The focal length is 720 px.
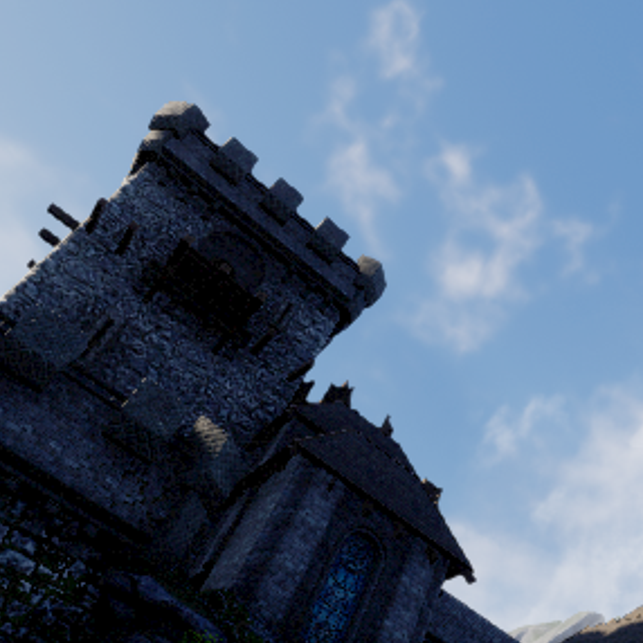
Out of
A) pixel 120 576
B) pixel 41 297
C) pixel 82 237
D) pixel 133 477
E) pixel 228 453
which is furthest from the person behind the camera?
pixel 82 237

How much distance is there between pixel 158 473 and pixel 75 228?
514 inches

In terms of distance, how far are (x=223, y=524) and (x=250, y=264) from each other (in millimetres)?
12295

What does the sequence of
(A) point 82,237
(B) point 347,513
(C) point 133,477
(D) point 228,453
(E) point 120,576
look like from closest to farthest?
1. (E) point 120,576
2. (C) point 133,477
3. (D) point 228,453
4. (B) point 347,513
5. (A) point 82,237

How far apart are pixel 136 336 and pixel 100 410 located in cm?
867

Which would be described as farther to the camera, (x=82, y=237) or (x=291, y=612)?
(x=82, y=237)

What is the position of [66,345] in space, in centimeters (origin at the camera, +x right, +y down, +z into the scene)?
(-606, 75, 1867)

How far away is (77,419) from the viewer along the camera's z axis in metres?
18.4

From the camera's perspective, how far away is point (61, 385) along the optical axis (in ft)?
61.2

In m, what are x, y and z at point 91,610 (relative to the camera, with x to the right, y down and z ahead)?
(-5.25, 6.75, 16.68)

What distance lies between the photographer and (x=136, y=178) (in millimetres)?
30785

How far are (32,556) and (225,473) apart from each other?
4.98 metres

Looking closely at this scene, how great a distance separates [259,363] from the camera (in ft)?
95.9

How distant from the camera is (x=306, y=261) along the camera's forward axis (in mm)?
32476

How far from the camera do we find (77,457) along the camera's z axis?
17912 millimetres

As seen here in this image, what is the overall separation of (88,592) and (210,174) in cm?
1959

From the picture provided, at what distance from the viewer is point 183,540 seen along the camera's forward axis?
18147 millimetres

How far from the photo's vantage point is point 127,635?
1613 centimetres

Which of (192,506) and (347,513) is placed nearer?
(192,506)

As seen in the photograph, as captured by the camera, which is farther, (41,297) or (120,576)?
(41,297)

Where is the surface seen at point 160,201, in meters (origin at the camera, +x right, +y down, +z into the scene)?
(-6.10, -4.45, 30.76)

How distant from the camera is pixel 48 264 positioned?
88.7ft

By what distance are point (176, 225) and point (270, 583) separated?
1645 cm
